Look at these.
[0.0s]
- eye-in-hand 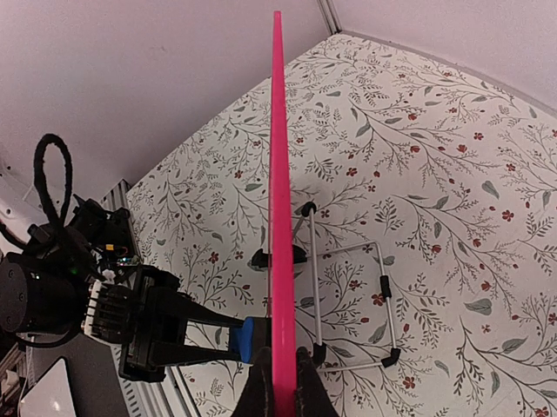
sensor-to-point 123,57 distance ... 544mm
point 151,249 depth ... 519mm
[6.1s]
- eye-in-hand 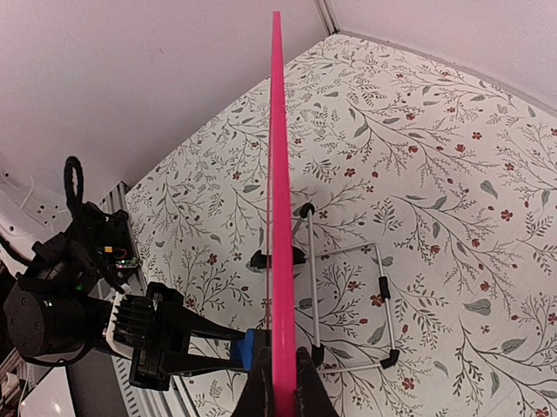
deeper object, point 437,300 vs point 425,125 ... point 425,125
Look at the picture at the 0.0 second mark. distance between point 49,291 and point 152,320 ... 94mm
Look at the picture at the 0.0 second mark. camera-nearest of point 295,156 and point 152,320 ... point 152,320
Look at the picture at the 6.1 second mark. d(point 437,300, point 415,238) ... 84mm
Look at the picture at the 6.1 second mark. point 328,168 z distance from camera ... 457mm
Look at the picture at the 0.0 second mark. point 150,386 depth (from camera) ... 361mm
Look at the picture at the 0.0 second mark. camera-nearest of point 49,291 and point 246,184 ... point 49,291
